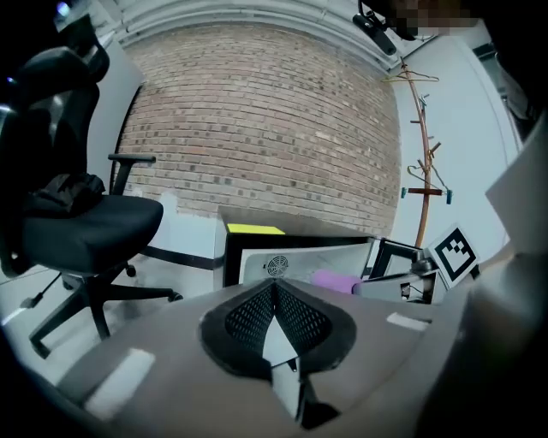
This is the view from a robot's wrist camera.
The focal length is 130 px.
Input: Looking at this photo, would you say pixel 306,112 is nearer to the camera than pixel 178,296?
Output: no
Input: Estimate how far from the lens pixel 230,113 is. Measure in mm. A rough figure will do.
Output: 706
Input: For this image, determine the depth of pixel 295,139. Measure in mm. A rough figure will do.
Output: 801
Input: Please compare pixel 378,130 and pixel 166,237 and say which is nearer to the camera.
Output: pixel 166,237
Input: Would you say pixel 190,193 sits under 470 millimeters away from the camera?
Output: no
